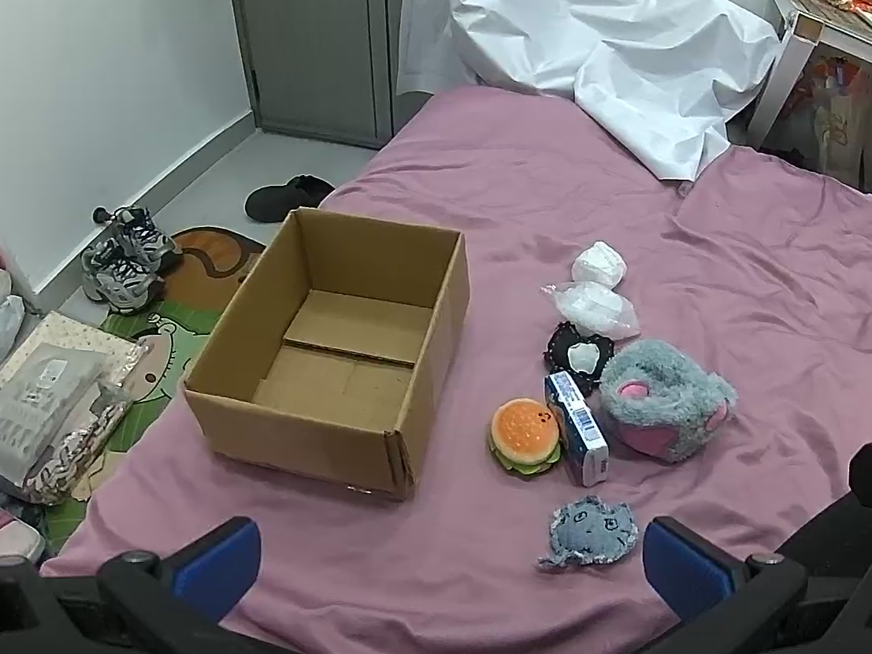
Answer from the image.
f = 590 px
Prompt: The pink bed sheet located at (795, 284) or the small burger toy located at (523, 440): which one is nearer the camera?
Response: The nearer one is the small burger toy.

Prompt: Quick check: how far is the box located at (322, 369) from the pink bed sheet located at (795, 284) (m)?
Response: I'd say 0.481m.

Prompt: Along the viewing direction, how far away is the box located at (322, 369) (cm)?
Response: Approximately 48.5cm.

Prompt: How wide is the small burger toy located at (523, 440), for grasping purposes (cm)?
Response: Roughly 5.2cm.

